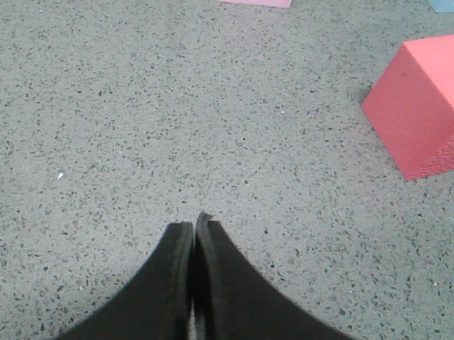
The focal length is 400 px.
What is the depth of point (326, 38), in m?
0.32
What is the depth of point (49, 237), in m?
0.22
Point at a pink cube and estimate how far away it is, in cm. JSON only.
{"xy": [409, 104], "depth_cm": 23.8}
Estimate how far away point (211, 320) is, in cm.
7.7
